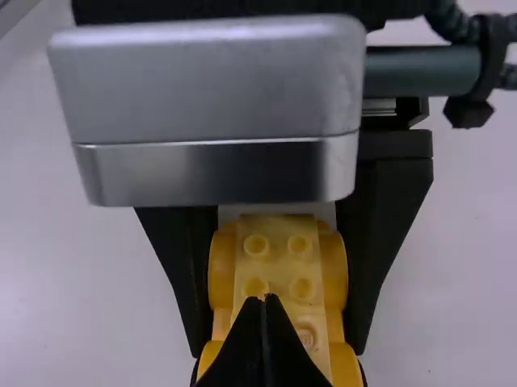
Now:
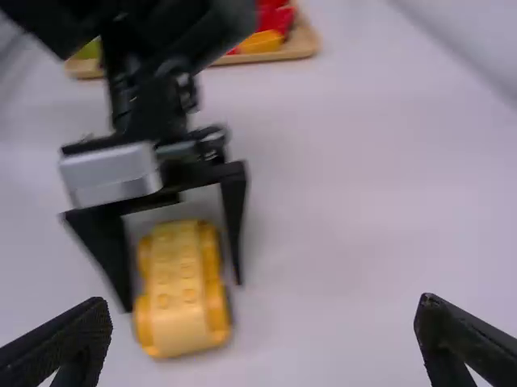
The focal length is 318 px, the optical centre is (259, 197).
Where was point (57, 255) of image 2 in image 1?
[93, 213]
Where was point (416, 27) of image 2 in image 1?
out of view
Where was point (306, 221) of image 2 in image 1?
[487, 239]
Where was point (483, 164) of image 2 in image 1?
out of view
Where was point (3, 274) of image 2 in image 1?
[20, 226]
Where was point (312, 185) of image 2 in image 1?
[494, 177]
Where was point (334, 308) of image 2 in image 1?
out of view
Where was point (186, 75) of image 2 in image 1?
moved
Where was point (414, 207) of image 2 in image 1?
out of view
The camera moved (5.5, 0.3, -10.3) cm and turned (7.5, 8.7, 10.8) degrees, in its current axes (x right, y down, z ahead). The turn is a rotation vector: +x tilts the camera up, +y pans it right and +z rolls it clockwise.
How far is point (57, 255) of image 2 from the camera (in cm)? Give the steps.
In image 1: (93, 213)
Lens distortion: small
Without the rotation = (93, 213) rotated by (-7.5, -8.7, -10.8) degrees = (32, 299)
Parallax in y = 299 - 255 = 44 px
Pixels from centre = 299 - 197 = 102 px
Depth = (focal length * move down - pixels from centre * move ahead) / parallax = (318 * 0.3 - 102 * (-10.3)) / 44 = (95.4 - (-1050.6)) / 44 = 1146 / 44 = 26.0 cm
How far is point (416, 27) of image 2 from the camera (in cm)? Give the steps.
In image 1: out of view, so can't triangulate
Depth by eye ~ 53.6 cm
